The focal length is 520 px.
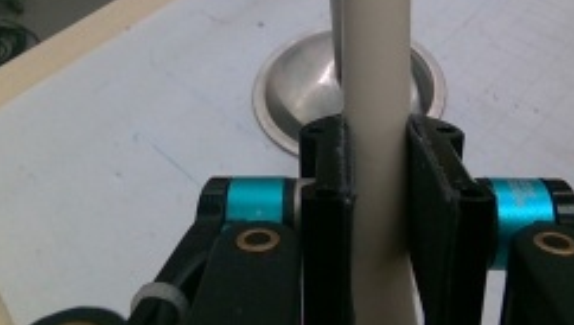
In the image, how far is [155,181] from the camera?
369 mm

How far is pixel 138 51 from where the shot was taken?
45.1cm

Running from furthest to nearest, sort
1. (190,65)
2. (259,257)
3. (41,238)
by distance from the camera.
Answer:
(190,65)
(41,238)
(259,257)

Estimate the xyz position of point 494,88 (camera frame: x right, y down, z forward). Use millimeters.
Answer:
(160, -57, 383)

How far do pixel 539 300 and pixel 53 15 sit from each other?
1714mm

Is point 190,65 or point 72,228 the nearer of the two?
point 72,228

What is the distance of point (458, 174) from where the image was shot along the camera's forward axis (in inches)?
3.18

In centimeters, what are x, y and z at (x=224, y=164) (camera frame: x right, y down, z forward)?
(-4.4, 0.1, 37.0)

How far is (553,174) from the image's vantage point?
334 mm

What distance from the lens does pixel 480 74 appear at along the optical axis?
393mm

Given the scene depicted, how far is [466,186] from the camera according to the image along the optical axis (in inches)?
3.01

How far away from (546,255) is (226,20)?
433mm

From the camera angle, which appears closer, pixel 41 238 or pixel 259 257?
pixel 259 257

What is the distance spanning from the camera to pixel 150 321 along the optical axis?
0.063 meters

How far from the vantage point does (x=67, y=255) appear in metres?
0.342

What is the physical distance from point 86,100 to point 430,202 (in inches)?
15.25

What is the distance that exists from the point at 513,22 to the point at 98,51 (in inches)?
14.24

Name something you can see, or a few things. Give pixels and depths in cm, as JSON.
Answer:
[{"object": "cream handle", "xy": [371, 29], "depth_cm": 9.2}]
